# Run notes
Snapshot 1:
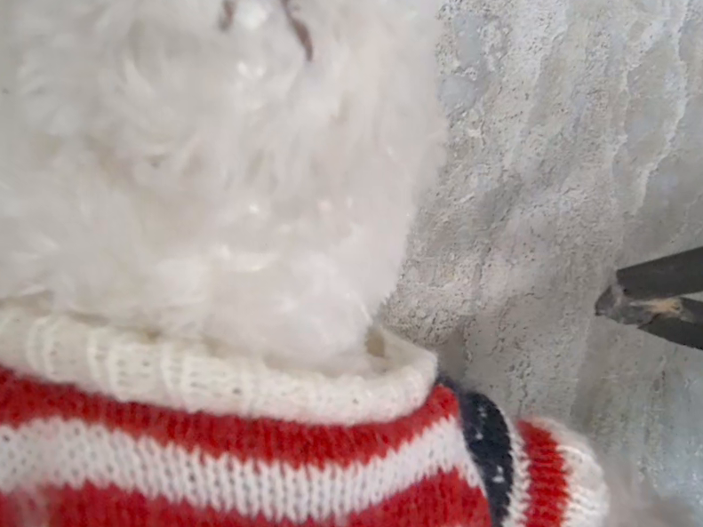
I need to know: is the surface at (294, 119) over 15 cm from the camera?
No.
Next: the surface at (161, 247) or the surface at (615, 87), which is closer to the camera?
surface at (161, 247)
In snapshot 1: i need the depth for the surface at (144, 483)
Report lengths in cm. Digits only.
7.9
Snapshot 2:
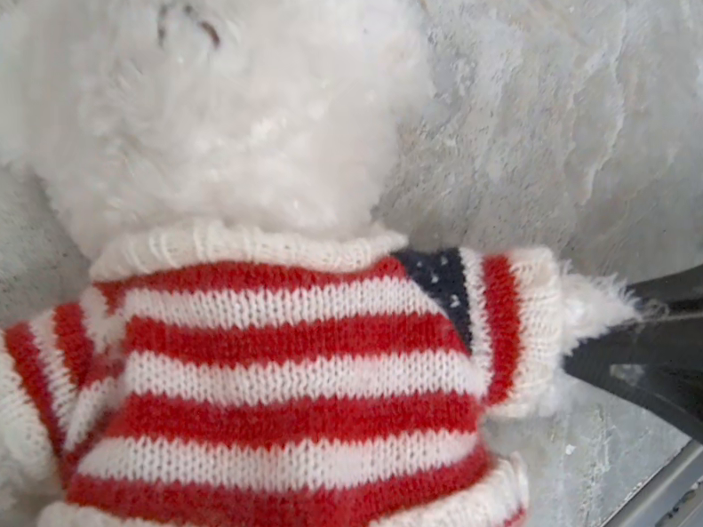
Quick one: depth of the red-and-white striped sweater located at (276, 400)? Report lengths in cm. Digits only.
13.0
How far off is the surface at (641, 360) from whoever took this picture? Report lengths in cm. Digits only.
16.0
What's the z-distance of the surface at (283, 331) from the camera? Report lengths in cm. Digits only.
13.4
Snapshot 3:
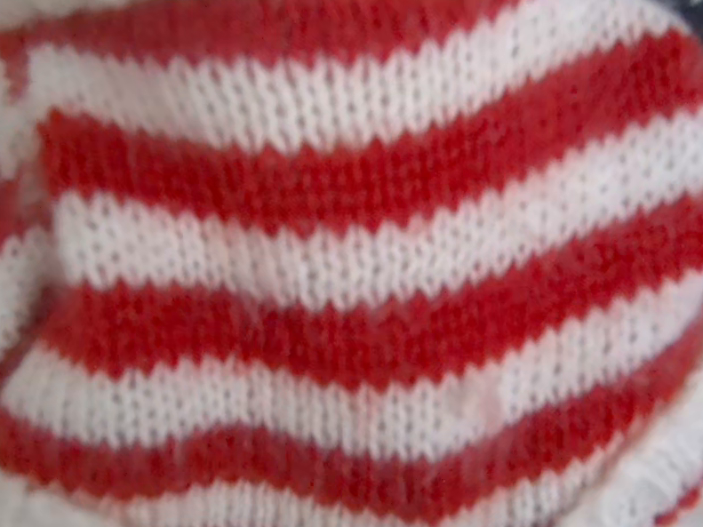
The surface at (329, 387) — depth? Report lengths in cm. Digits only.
7.0
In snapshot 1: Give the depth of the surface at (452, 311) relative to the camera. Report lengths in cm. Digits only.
20.6
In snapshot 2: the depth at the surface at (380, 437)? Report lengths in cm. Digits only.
13.4
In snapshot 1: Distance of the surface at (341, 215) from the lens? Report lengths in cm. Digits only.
9.8
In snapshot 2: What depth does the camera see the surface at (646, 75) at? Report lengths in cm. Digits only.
36.1
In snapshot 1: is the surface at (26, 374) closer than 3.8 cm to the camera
No.
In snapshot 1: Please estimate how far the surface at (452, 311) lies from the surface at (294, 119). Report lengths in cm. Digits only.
13.2
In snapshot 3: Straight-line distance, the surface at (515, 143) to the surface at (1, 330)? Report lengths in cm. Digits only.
6.7
